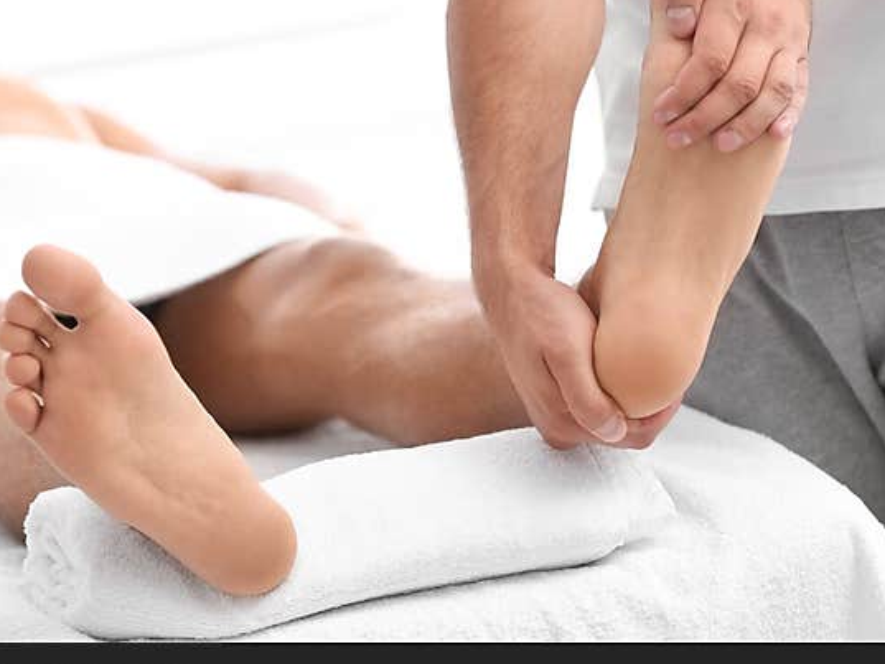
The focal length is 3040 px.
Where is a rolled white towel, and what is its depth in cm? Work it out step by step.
Location: (355, 534)
Opposite edges: (28, 589), (661, 490)
Size in pixels = sqrt((661 - 28)^2 + (589 - 490)^2) = 641 px
Actual size ≈ 39.0 cm
Distance from the camera = focal length * actual size / size in pixels = 3040 * 39.0 / 641 = 185.0 cm
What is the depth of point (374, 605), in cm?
183.0
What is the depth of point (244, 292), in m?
2.247
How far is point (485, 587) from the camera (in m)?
1.853
